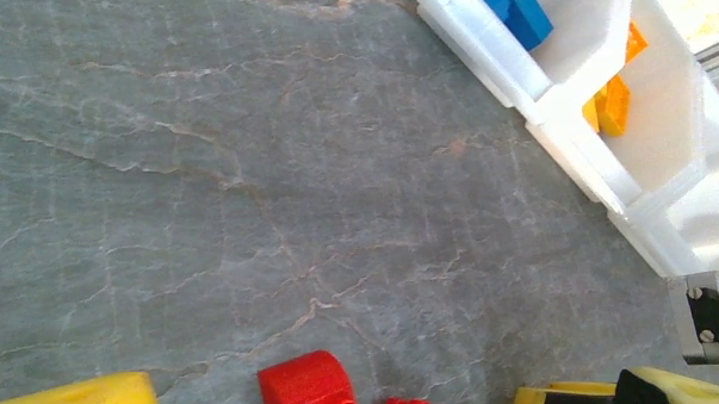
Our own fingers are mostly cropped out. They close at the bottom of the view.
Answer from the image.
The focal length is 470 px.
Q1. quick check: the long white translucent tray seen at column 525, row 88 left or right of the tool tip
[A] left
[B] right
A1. [B]

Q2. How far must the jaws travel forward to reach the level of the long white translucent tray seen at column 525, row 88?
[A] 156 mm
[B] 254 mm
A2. [B]

